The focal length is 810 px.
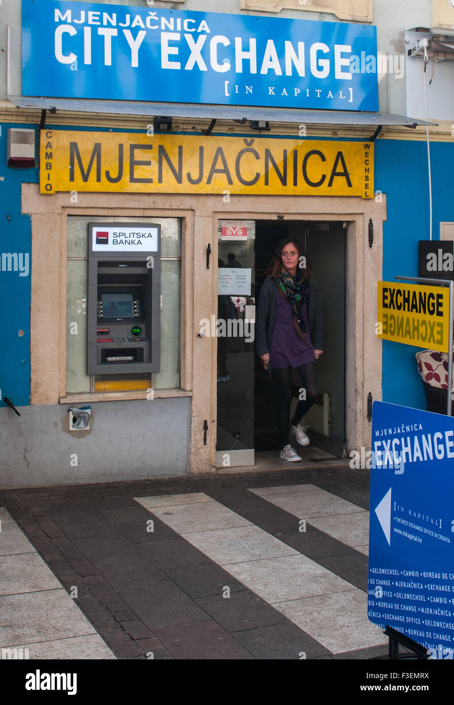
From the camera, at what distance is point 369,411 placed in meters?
8.57

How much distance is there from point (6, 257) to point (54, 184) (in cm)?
79

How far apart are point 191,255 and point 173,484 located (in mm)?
2208

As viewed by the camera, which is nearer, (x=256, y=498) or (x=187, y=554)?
(x=187, y=554)

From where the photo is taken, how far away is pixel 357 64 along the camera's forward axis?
8242mm

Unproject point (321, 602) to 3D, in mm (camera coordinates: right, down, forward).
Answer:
(580, 1535, 4961)

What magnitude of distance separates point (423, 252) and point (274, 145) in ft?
6.54

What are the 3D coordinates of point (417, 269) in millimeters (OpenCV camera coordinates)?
(2042, -897, 8695)

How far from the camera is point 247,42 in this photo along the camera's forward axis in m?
7.80

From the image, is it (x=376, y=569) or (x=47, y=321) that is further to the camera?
(x=47, y=321)

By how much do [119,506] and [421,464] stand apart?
3.95 meters

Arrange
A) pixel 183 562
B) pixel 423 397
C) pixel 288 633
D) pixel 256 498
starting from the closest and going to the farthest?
pixel 288 633, pixel 183 562, pixel 256 498, pixel 423 397

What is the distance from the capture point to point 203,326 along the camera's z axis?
312 inches

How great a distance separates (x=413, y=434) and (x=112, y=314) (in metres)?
4.67

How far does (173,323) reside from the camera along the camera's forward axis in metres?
8.01

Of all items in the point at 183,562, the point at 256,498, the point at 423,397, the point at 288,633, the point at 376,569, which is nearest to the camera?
the point at 376,569

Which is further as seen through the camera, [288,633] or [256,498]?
[256,498]

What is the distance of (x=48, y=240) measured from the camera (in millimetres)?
7340

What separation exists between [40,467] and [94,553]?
1.82 meters

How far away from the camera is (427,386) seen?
8.62 metres

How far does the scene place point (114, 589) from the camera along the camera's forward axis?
512 cm

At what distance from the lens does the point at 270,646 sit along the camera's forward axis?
4352 mm

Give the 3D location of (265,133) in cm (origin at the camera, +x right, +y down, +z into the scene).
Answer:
(38, -216, 800)
